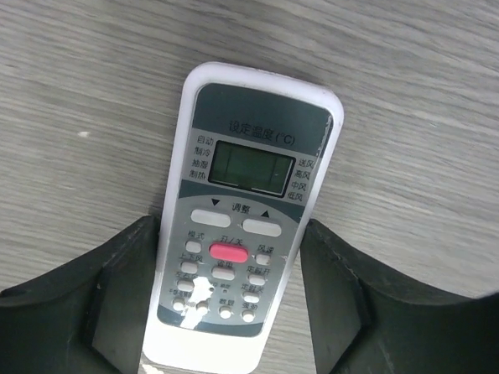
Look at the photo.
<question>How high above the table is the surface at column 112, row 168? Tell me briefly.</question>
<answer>It's 0.0 cm up.</answer>
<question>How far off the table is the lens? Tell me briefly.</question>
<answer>The camera is at 13.2 cm.</answer>
